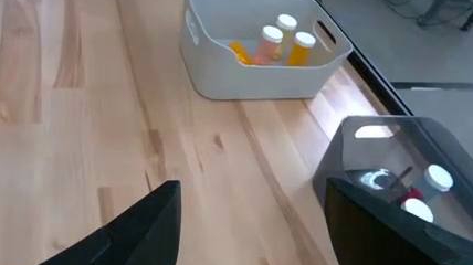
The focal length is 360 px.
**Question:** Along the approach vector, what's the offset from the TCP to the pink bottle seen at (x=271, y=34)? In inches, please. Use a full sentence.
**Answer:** The forward offset of the pink bottle seen at (x=271, y=34) from the gripper's fingertips along the tool axis is 14.6 in.

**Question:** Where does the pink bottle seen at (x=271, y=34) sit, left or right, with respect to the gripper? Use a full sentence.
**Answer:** Compared with the jaws, the pink bottle seen at (x=271, y=34) is off to the right.

